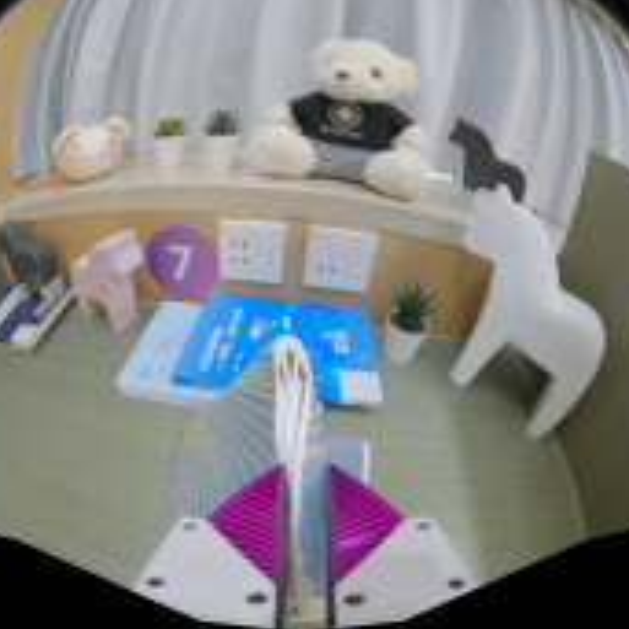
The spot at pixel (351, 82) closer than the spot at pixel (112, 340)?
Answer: yes
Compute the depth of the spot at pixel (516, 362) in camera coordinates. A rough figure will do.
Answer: about 475 mm
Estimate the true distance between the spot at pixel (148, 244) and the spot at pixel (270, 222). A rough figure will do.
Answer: about 184 mm
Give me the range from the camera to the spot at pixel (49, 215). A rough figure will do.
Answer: about 378 mm
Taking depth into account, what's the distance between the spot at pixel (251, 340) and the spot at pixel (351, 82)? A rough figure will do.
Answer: about 361 mm
